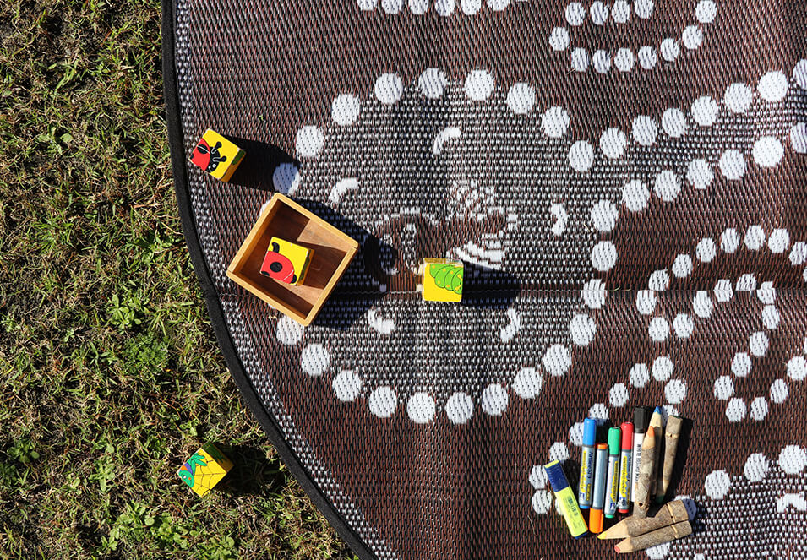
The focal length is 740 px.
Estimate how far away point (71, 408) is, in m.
1.130
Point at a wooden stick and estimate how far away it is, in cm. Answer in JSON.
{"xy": [646, 475], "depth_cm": 94.6}
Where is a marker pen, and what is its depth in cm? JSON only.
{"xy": [613, 473], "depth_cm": 95.9}
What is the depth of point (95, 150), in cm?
112.0
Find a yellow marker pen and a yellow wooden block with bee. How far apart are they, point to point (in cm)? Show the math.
Yellow marker pen: at (566, 499), depth ~ 95.2 cm
Yellow wooden block with bee: at (217, 155), depth ~ 91.8 cm
Offset in the image plane ~ 61.8 cm
Depth offset = 95.2 - 91.8 = 3.4 cm
Distance = sqrt(offset in the image plane**2 + depth offset**2) = sqrt(61.8**2 + 3.4**2) = 61.9 cm
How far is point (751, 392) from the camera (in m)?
0.961
